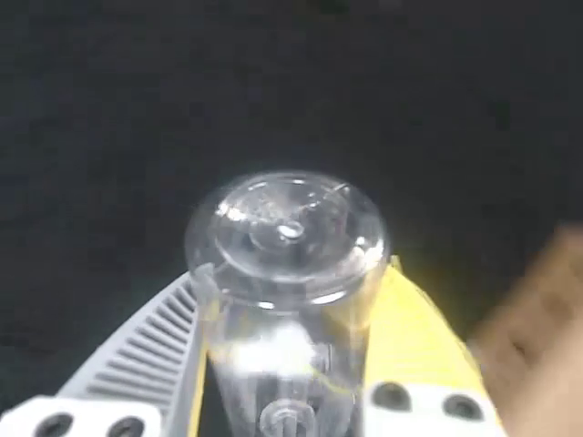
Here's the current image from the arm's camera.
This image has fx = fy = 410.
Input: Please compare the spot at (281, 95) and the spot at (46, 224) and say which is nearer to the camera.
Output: The spot at (46, 224).
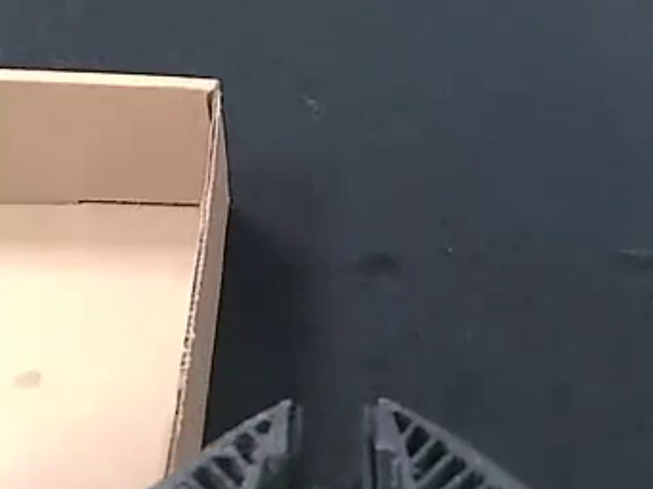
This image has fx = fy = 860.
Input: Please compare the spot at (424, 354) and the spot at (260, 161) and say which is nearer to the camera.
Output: The spot at (424, 354).
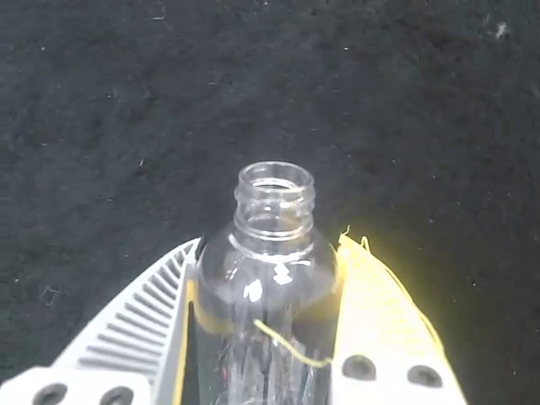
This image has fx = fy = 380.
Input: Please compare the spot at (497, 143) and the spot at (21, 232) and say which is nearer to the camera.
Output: The spot at (21, 232).
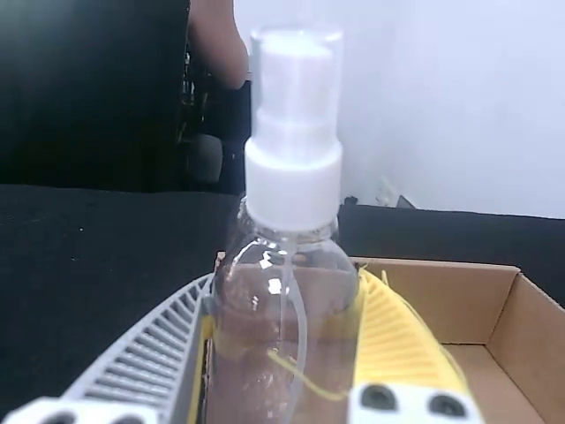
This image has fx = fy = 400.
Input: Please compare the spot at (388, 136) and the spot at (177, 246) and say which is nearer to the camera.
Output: The spot at (177, 246).
